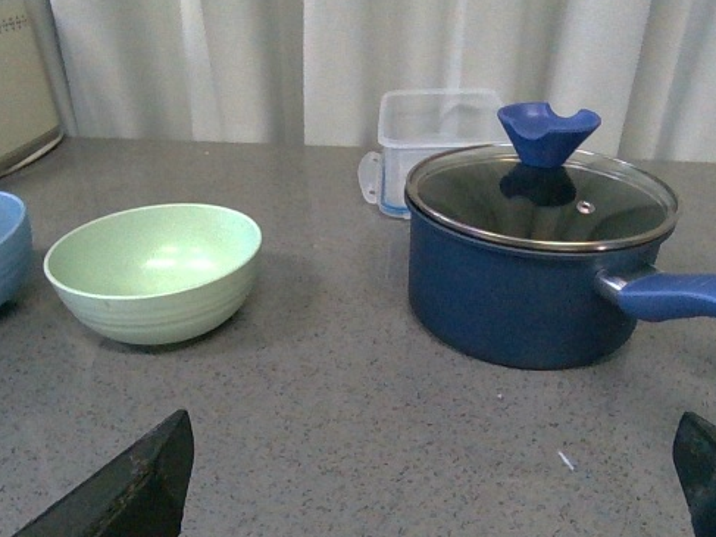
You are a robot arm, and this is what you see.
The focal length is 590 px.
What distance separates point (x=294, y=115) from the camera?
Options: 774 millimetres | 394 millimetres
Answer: 774 millimetres
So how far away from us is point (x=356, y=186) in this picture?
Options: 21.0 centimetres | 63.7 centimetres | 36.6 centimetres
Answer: 63.7 centimetres
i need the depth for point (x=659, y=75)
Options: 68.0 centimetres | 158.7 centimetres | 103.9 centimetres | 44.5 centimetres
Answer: 68.0 centimetres
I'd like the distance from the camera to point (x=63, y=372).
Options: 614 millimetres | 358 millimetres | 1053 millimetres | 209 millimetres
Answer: 358 millimetres
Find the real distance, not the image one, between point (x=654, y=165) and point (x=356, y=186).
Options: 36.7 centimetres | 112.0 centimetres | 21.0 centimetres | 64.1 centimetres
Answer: 36.7 centimetres
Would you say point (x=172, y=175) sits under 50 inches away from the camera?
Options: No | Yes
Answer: Yes
